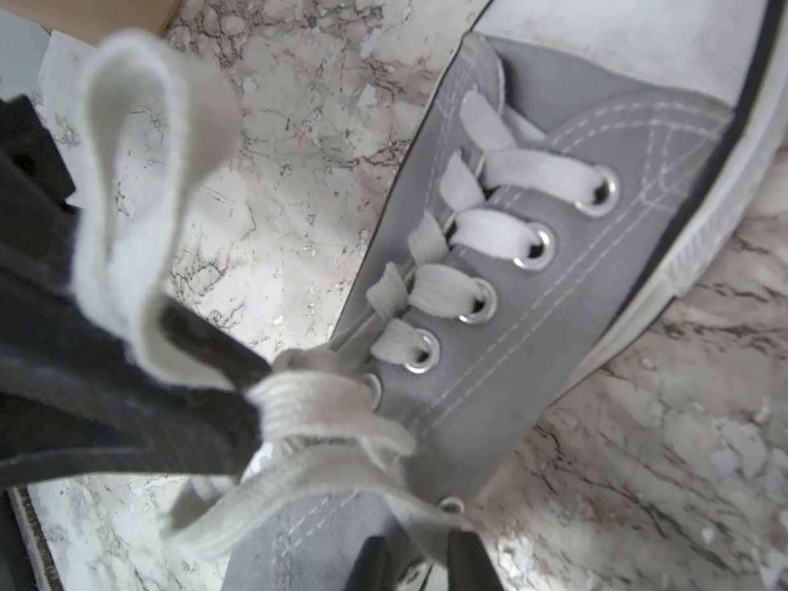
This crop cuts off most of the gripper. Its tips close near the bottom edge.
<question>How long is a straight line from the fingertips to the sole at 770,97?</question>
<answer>117 mm.</answer>
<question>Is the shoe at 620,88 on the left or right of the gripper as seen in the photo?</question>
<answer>From what I can see, right.</answer>
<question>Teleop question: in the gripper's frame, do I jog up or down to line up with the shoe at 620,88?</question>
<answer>Move the gripper up.</answer>
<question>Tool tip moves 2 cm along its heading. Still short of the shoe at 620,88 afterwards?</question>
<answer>Yep.</answer>
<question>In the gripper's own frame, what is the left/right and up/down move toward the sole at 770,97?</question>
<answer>Shift 72 mm right and 86 mm up.</answer>
